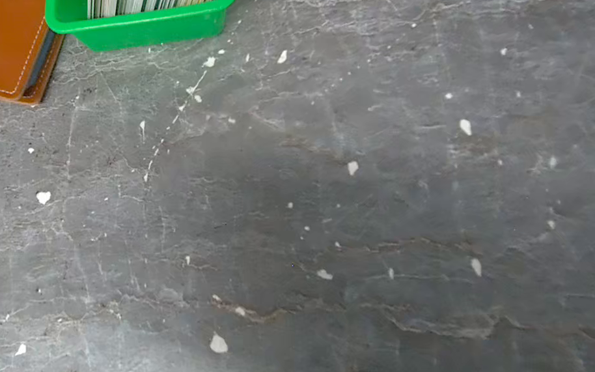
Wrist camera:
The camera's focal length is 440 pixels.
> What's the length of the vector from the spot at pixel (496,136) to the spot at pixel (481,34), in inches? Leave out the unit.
1.8
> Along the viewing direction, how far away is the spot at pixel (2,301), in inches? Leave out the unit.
7.7
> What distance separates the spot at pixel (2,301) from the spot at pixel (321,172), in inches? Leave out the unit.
6.7
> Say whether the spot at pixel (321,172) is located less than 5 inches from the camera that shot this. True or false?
false
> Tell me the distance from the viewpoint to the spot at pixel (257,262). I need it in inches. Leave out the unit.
8.3
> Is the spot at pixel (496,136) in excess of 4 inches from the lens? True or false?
true
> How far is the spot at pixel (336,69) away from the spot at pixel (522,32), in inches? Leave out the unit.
3.2
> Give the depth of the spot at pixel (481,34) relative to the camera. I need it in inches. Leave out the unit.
9.5
